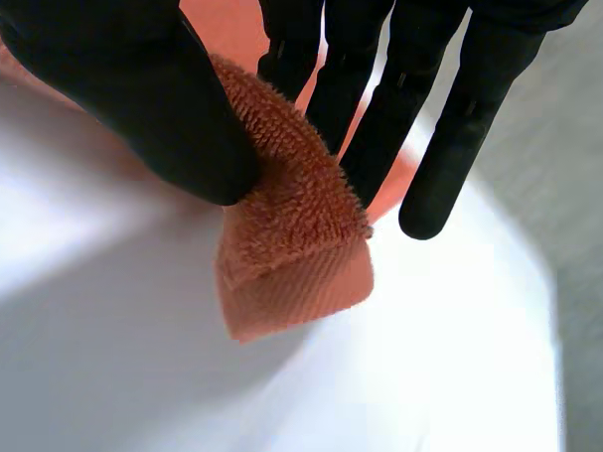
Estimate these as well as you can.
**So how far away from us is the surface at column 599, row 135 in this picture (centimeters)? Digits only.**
47.8

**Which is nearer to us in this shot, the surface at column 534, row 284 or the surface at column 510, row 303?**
surface at column 510, row 303

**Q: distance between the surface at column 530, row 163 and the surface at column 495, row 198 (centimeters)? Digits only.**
6.7

